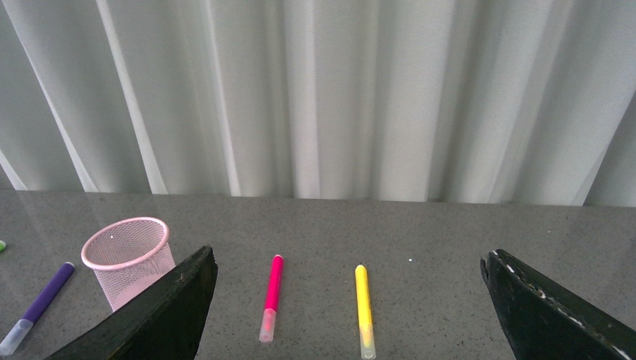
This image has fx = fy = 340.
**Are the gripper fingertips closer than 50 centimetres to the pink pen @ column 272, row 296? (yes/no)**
yes

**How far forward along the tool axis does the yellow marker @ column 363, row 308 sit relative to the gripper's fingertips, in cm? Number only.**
20.6

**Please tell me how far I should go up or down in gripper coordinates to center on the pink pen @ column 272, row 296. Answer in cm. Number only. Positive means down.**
26.5

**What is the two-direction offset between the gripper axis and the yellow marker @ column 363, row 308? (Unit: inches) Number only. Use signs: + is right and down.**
1.9, 10.4

